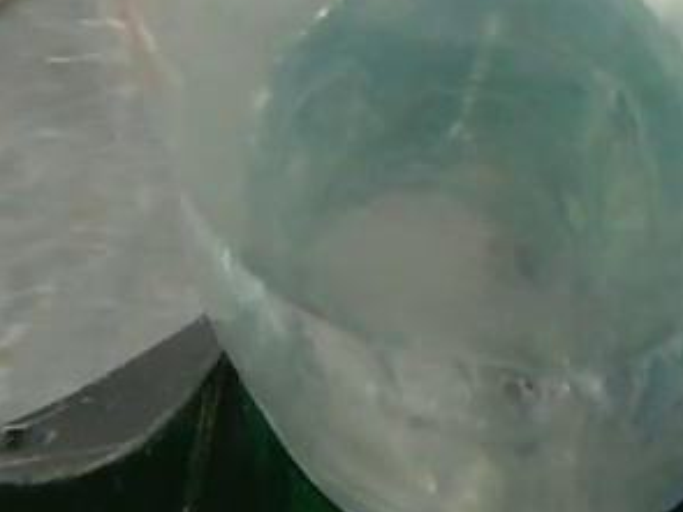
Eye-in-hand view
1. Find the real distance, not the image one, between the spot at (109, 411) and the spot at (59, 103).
about 0.596m
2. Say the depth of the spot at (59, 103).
about 0.639m
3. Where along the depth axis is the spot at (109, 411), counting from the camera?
about 0.081m
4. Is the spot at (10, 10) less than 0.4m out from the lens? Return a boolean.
false
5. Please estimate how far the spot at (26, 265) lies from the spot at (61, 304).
about 0.037m
